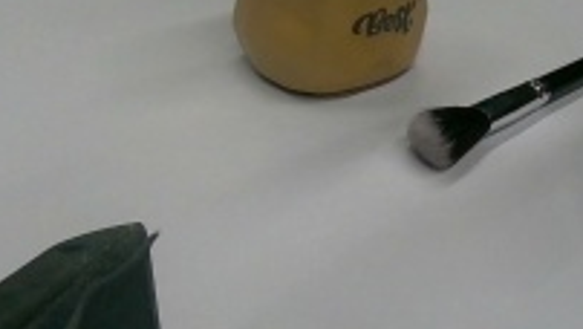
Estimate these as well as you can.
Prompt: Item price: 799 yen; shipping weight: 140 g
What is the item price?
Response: 799 yen

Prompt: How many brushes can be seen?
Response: Just one brush.

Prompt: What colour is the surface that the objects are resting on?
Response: The surface is a pale greyish white.

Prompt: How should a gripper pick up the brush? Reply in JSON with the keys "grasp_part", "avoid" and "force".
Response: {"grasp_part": "handle", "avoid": "bristles", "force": "gentle"}

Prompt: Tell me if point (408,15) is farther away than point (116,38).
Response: no

